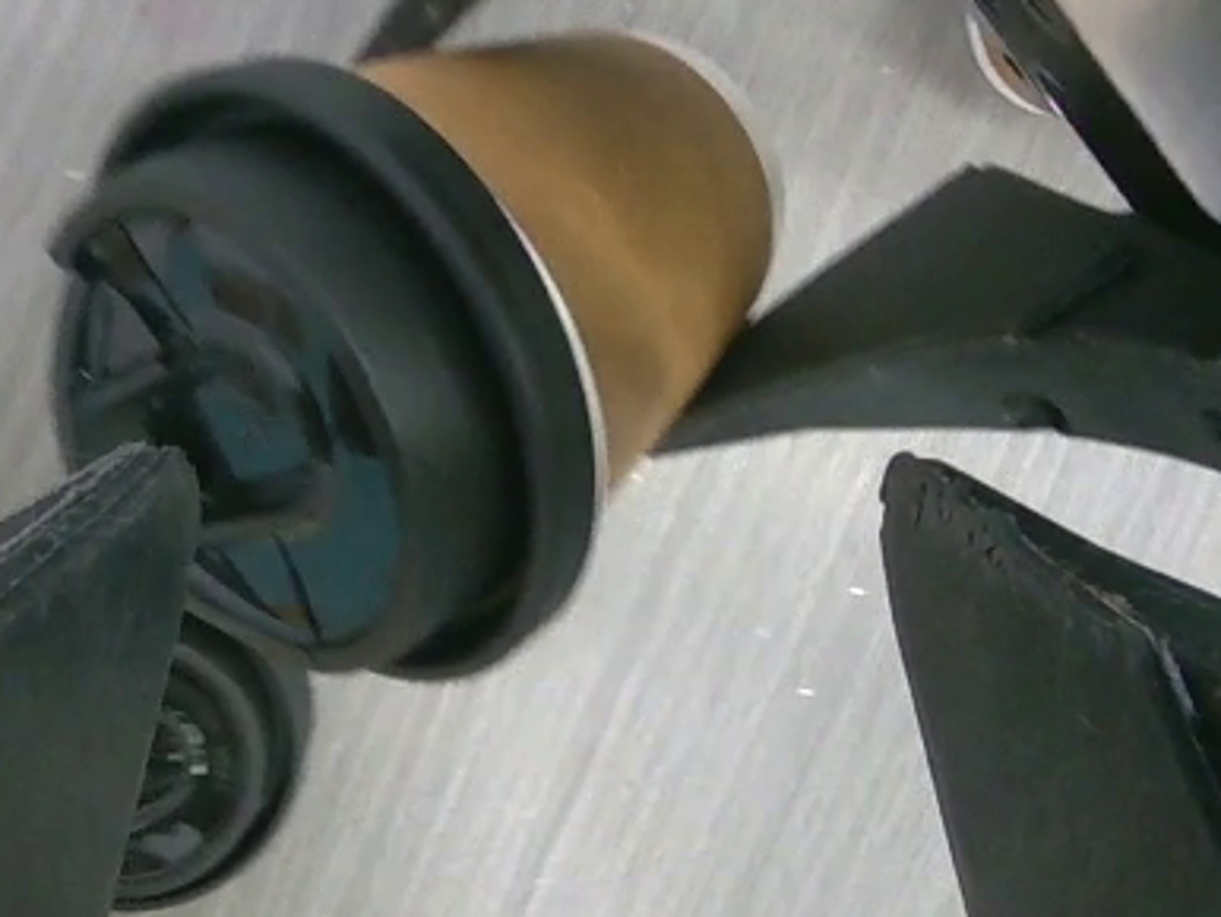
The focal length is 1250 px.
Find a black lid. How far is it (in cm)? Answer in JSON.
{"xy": [311, 305], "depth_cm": 13.4}
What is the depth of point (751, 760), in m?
0.379
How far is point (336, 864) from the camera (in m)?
0.365
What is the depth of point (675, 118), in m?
0.189
